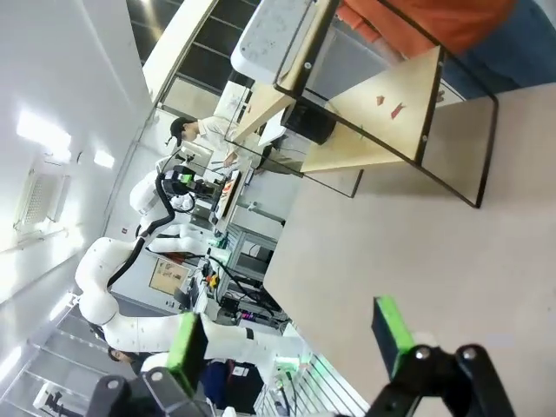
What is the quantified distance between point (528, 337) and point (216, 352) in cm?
87.0

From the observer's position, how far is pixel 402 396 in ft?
0.252

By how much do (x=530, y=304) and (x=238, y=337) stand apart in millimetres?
847

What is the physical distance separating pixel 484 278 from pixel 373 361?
0.278 metres

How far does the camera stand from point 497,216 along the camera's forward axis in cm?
38.5

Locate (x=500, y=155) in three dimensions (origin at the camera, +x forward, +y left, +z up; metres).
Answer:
(0.414, -0.379, 0.101)

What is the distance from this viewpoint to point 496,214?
389mm

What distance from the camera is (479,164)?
0.459 m

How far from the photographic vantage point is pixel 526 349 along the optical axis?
255 millimetres

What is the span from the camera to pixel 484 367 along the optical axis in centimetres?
8.0

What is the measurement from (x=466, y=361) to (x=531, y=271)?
335 mm

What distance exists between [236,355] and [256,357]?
0.216 ft

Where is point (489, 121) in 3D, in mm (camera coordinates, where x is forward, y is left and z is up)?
(459, -400, 176)

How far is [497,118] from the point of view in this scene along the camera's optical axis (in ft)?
1.454

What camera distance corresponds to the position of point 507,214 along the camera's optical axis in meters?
0.367

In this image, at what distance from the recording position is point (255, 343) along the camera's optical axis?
3.189 feet

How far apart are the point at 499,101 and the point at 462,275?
33.3 cm

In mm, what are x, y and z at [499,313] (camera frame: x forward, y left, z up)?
(319, -298, -123)
